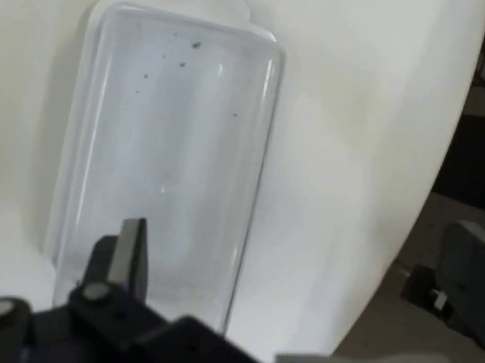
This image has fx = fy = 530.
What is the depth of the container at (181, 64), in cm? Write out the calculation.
True span ~ 11.1 cm
Edge pixels: (66, 133), (260, 172)
Apparent span = sqrt((260 - 66)**2 + (172 - 133)**2) = 198 px
Distance = focal length * true span / apparent span = 530 * 11.1 / 198 = 29.7 cm
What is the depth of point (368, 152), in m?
0.31
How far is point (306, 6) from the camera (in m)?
0.30
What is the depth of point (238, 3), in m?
0.29
